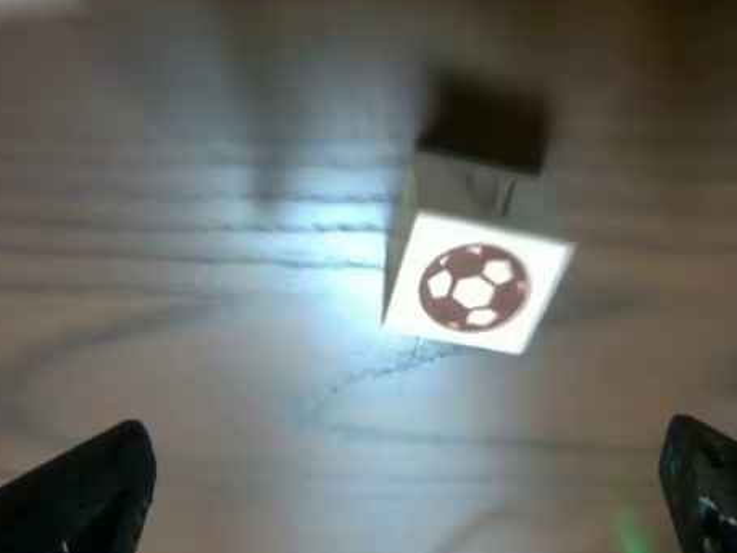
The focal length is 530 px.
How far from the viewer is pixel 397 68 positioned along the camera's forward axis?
10.5cm

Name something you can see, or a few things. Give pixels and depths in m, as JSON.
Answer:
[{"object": "football-printed block", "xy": [476, 286], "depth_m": 0.099}]

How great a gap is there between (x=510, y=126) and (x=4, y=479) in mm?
206

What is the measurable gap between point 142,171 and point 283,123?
35 mm

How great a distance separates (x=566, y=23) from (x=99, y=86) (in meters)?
0.096

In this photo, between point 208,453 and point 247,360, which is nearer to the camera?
point 247,360

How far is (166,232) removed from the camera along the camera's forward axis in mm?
130

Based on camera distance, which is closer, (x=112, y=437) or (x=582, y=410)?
(x=112, y=437)

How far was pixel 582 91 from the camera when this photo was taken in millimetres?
105

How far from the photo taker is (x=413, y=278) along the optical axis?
0.098 metres

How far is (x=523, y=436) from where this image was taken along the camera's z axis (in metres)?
0.164

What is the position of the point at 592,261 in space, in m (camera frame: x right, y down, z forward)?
(0.056, -0.004, 0.127)

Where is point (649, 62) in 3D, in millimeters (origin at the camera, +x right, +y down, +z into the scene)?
(57, -43, 101)

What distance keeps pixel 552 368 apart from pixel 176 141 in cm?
11.5

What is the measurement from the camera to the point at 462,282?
0.323ft

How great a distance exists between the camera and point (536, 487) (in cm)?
17.9

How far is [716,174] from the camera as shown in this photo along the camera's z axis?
0.371 feet
